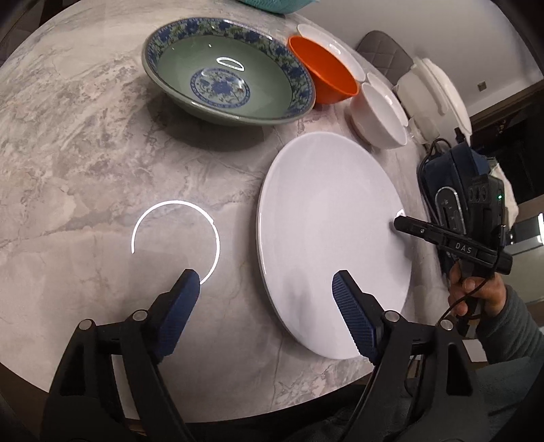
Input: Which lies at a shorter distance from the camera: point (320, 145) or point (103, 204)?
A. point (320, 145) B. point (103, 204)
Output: B.
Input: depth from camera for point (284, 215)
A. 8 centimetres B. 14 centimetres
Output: B.
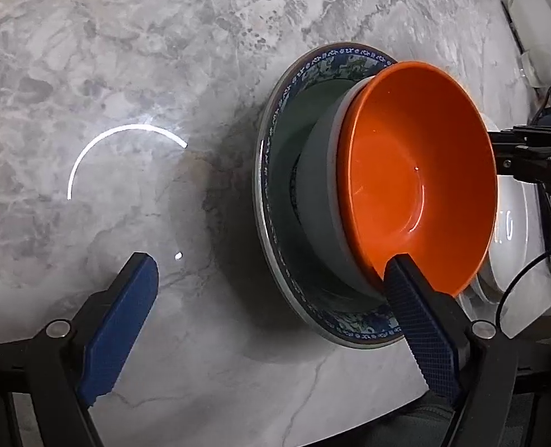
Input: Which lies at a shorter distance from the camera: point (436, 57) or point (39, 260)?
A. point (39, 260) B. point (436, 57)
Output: A.
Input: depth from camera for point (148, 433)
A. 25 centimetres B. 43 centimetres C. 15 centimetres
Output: C.
